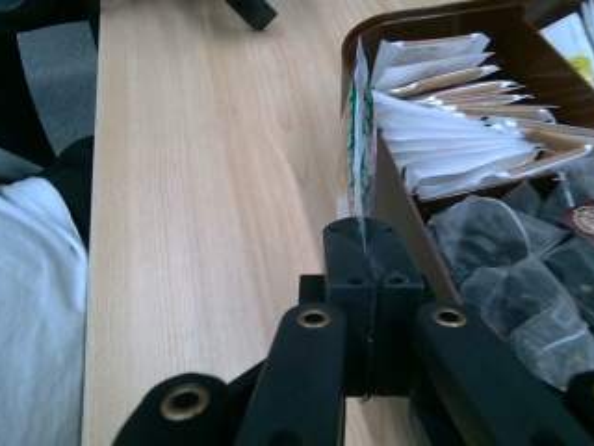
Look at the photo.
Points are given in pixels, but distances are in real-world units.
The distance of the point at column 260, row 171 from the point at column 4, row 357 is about six inches.
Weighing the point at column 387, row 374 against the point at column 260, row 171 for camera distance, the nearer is the point at column 387, row 374.
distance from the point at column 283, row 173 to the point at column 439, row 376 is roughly eight inches
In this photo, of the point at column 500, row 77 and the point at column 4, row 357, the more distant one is the point at column 500, row 77.
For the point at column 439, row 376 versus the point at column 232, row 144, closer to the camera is the point at column 439, row 376.
